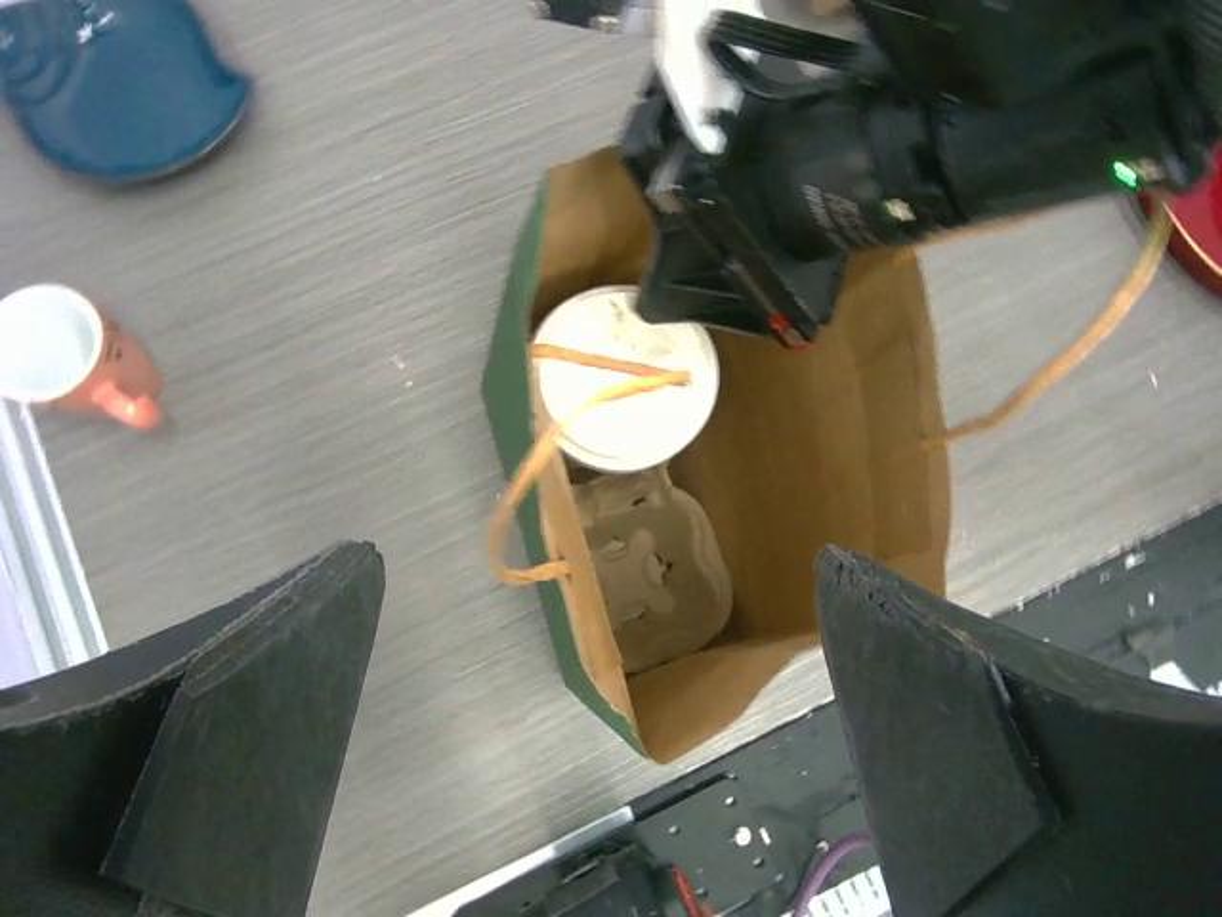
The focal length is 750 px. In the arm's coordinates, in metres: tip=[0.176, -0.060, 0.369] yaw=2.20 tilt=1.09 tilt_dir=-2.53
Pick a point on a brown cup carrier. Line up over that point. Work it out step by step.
Brown cup carrier: at (659, 566)
Where the gripper would land: (588, 584)
Gap right in the picture ≈ 0.048 m
Gap up in the picture ≈ 0.022 m
Picture right, in the arm's axes = (cos(yaw), sin(yaw)) = (cos(2.20), sin(2.20)) = (-0.589, 0.808)
Picture up, in the arm's axes = (-sin(yaw), cos(yaw)) = (-0.808, -0.589)
Move = gap right × picture right + gap up × picture up = 0.048 × (-0.589, 0.808) + 0.022 × (-0.808, -0.589) = (-0.046, 0.026) m
Target = tip + move = (0.176, -0.060) + (-0.046, 0.026) = (0.130, -0.034) m
Length of the move = √((-0.046)² + 0.026²) = 0.053 m
Already lined up (within 0.02 m)? 0.053 ≥ 0.02, so no
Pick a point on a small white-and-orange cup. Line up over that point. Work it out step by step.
Small white-and-orange cup: at (58, 348)
Where the gripper would land: (588, 584)
Gap right in the picture ≈ -0.310 m
Gap up in the picture ≈ 0.144 m
Picture right, in the arm's axes = (cos(yaw), sin(yaw)) = (cos(2.20), sin(2.20)) = (-0.589, 0.808)
Picture up, in the arm's axes = (-sin(yaw), cos(yaw)) = (-0.808, -0.589)
Move = gap right × picture right + gap up × picture up = -0.310 × (-0.589, 0.808) + 0.144 × (-0.808, -0.589) = (0.066, -0.335) m
Target = tip + move = (0.176, -0.060) + (0.066, -0.335) = (0.242, -0.395) m
Length of the move = √(0.066² + (-0.335)²) = 0.341 m
Already lined up (within 0.02 m)? 0.341 ≥ 0.02, so no
